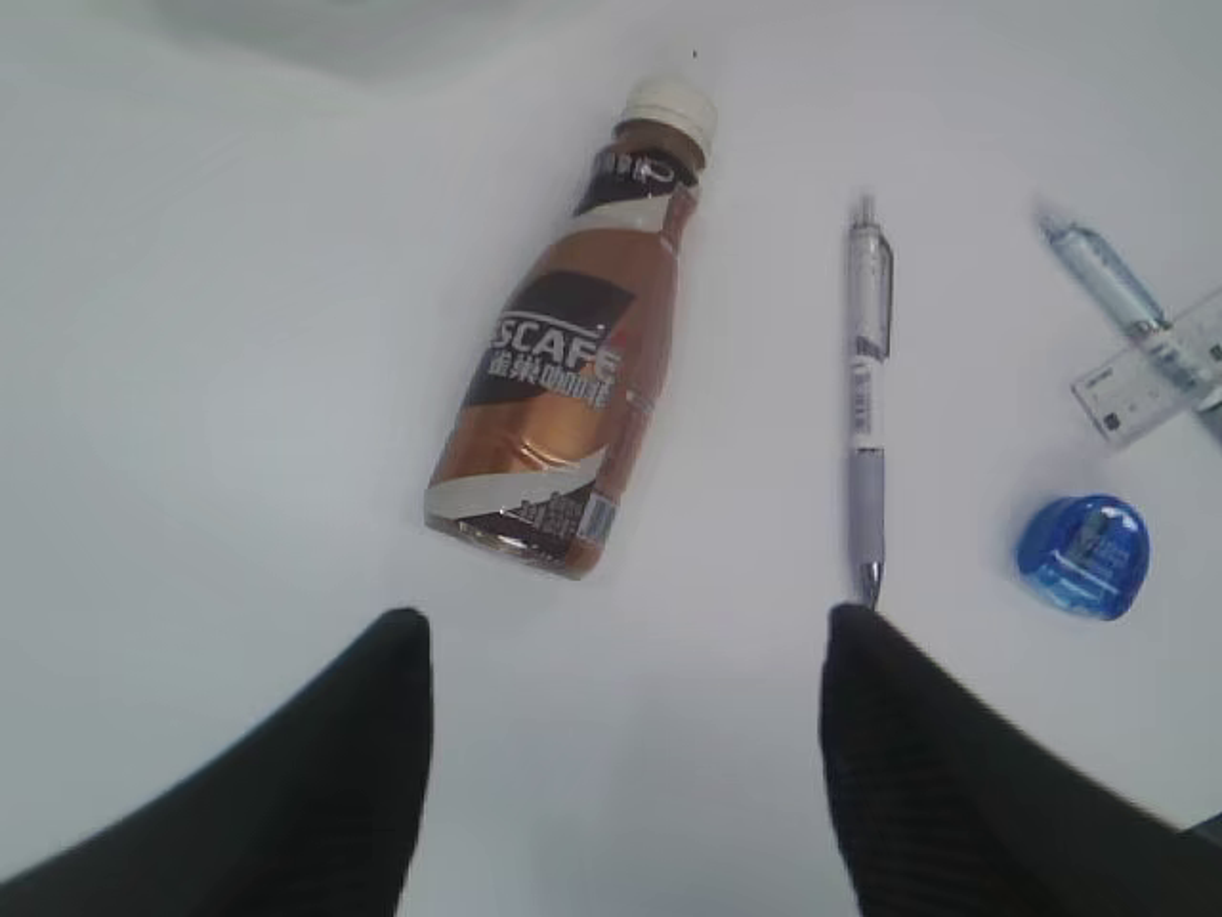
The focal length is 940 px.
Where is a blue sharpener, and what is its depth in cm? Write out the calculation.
Pixel: (1083, 554)
Endpoints: (1058, 606), (1113, 496)
Span in the image = √((1113 - 1058)² + (606 - 496)²) = 123 px
Actual span ≈ 4.2 cm
Distance = focal length × actual span / span in the image = 940 × 4.2 / 123 = 32.1 cm
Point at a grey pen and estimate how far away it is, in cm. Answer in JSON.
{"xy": [863, 409], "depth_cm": 32.9}
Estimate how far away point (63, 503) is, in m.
0.310
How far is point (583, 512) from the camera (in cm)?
27.2
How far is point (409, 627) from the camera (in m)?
0.111
